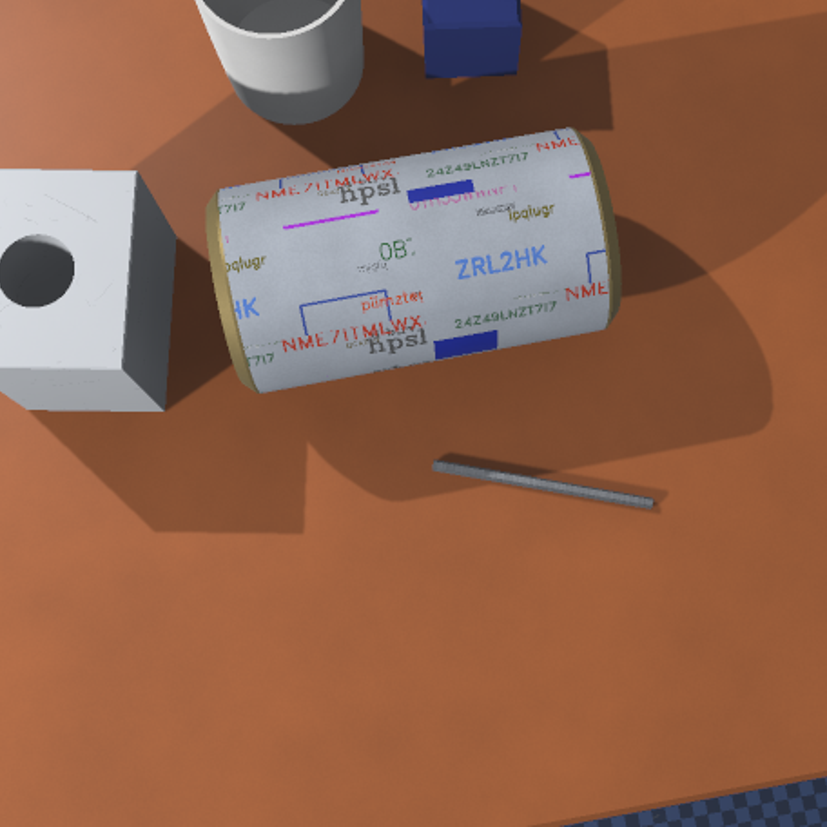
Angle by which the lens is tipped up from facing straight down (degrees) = 12 degrees
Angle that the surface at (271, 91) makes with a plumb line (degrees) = 2 degrees
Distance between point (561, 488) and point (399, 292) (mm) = 92 mm
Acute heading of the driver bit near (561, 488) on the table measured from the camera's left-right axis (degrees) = 11 degrees
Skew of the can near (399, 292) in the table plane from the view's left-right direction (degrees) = 11 degrees
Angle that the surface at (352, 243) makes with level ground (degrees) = 4 degrees
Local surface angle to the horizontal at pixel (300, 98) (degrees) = 88 degrees
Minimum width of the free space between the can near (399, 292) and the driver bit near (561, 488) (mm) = 34 mm
